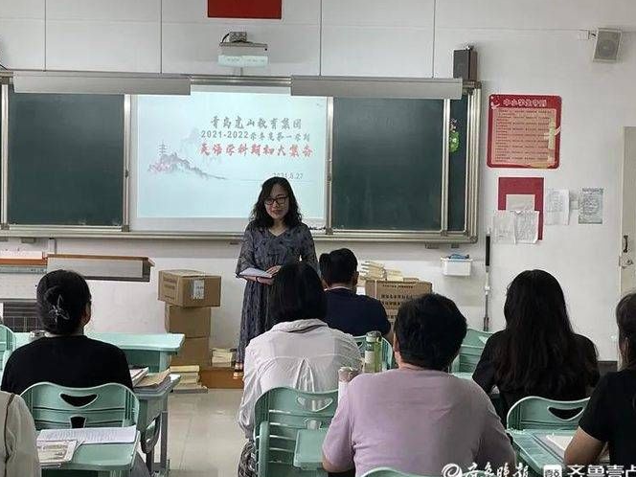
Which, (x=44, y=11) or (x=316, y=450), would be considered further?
(x=44, y=11)

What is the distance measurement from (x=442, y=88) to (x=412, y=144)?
24.5 inches

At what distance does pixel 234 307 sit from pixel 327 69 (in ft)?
6.37

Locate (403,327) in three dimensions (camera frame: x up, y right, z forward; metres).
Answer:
(-0.22, 0.21, 2.17)

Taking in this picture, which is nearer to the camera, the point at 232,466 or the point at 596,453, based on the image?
the point at 596,453

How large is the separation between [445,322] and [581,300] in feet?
16.2

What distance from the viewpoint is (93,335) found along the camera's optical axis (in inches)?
164

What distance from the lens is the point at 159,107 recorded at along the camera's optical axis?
6.45m

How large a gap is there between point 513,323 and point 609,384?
2.66 feet

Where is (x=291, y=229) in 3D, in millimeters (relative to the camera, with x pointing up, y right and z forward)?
(53, -155, 5096)

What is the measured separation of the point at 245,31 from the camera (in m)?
6.52

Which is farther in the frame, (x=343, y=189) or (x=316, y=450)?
(x=343, y=189)

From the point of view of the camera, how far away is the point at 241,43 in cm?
617

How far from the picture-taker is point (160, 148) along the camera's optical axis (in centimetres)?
645

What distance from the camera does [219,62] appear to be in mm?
6325

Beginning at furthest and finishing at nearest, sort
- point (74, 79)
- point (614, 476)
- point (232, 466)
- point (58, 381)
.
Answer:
1. point (74, 79)
2. point (232, 466)
3. point (58, 381)
4. point (614, 476)

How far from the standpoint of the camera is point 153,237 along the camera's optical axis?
6449 mm

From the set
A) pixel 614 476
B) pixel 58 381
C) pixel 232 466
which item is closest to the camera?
pixel 614 476

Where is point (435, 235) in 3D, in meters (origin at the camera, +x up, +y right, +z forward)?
(0.03, 0.89, 6.58)

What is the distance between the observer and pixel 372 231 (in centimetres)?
657

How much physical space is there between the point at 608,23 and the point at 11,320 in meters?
5.01

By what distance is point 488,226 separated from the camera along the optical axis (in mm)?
6681

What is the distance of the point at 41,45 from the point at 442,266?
3.43m
